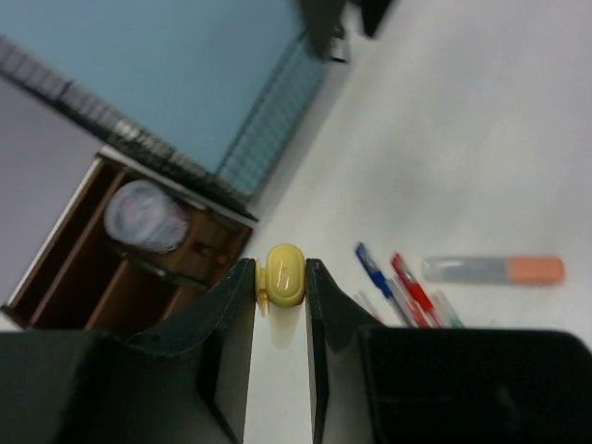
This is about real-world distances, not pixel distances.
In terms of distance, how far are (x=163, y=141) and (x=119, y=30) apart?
4.02 inches

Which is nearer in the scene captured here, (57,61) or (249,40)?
(57,61)

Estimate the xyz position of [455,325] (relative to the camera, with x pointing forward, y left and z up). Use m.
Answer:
(0.353, -0.150, -0.098)

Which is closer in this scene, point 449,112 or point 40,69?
point 40,69

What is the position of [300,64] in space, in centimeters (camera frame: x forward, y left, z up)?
(43.1, -0.6, 18.0)

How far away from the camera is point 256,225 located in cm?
45.9

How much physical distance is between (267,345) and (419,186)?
0.238 meters

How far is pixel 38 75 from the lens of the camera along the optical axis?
1.202 ft

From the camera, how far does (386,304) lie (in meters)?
0.380

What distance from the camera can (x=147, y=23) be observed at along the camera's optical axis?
344 millimetres

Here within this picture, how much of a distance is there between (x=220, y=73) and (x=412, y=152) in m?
0.225

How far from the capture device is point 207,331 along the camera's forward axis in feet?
0.256

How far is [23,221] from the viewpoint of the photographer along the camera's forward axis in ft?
1.762

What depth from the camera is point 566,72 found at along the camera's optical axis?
1.321 feet

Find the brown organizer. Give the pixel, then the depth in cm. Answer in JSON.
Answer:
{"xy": [98, 279], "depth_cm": 39.3}

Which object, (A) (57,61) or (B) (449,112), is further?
(B) (449,112)

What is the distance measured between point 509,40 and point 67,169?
62.2cm

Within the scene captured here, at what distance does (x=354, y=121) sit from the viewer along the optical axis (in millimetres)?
466

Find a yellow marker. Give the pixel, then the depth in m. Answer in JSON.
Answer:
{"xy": [284, 273], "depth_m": 0.132}
